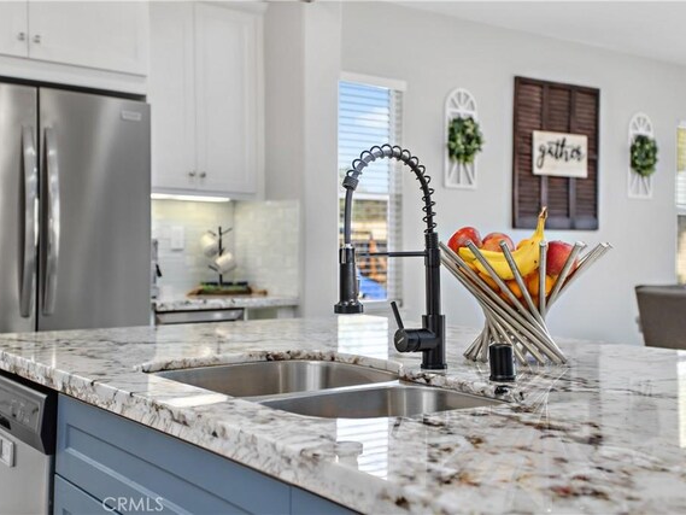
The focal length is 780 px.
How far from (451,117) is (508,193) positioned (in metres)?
0.77

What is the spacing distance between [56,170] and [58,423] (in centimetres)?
186

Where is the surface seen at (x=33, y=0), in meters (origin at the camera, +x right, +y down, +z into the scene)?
(-1.33, -1.10, 3.36)

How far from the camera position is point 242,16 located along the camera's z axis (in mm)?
4306

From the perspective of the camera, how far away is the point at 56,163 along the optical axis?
128 inches

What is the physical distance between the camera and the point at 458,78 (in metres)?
5.50

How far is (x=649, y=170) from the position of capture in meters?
6.59

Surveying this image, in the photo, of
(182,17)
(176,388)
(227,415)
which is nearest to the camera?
(227,415)

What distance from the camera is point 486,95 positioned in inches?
222

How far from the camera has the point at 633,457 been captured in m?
0.90

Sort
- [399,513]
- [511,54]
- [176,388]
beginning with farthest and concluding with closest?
1. [511,54]
2. [176,388]
3. [399,513]

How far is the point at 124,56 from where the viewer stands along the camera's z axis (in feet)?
11.8

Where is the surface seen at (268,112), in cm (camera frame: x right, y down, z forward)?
(-42, -80, 435)

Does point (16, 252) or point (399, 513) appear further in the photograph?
point (16, 252)

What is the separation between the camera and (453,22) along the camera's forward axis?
5.48m

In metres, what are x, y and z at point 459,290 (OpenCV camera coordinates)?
(0.83, 0.23, 5.55)

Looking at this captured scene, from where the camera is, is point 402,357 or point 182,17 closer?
point 402,357

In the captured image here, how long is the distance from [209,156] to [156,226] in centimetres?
51

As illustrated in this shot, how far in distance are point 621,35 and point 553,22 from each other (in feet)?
2.39

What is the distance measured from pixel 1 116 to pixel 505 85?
12.2 feet

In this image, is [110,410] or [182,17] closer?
[110,410]

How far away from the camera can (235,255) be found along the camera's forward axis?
4.57m

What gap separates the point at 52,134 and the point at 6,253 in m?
0.53
